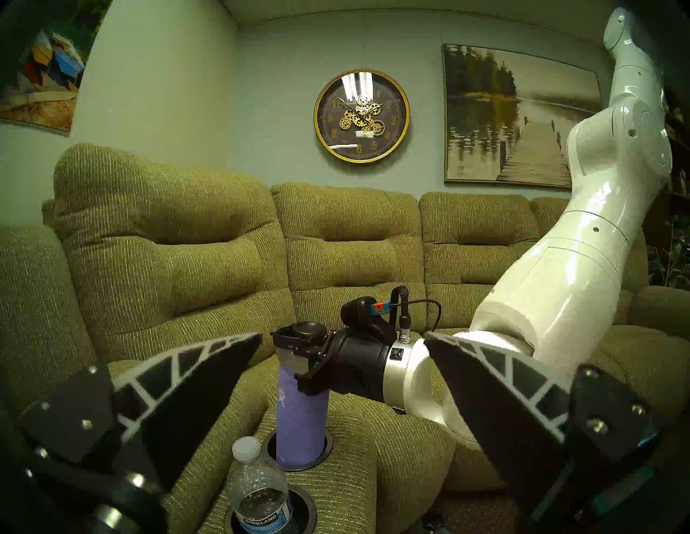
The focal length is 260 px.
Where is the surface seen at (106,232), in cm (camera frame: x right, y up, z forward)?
(-55.4, 7.8, 53.1)

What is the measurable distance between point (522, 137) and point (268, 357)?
1.89m

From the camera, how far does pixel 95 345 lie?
516 millimetres

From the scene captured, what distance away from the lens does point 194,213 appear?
746mm

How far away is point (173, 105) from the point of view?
46.88 inches

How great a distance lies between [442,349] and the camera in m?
0.10

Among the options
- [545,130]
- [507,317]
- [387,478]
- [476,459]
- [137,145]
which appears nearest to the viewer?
[507,317]

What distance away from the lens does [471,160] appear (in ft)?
5.15

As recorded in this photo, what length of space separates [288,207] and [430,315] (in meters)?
0.82

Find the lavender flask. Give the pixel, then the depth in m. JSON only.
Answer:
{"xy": [301, 421], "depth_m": 0.338}

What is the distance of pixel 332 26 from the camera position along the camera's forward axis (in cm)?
157.8

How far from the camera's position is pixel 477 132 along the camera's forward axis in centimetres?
153.3

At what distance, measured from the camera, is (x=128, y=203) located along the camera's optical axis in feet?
1.89

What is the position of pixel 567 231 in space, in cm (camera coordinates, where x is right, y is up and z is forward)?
(23.5, 3.6, 24.4)

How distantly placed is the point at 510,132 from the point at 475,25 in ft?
2.70

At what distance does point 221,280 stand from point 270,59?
1747 mm

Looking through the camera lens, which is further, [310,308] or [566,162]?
[566,162]

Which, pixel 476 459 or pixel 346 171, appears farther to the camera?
pixel 346 171
